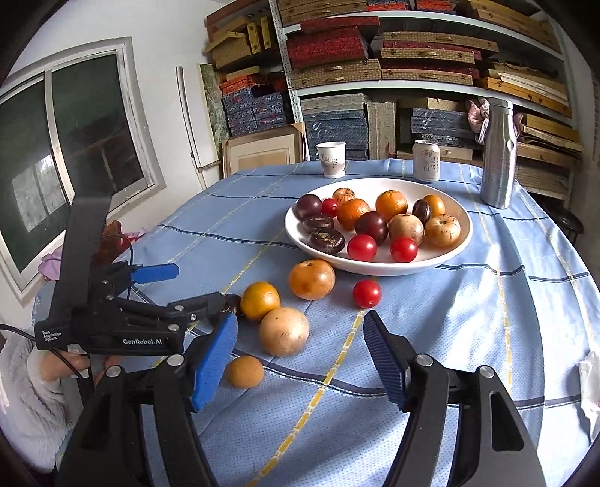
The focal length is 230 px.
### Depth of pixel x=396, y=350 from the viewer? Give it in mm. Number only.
81

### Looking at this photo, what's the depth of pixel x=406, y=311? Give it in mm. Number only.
200

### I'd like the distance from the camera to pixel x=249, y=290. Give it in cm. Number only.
21.3

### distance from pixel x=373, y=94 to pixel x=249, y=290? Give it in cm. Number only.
147.2

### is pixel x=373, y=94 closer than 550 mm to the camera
No

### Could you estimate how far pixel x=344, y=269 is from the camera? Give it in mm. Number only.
230

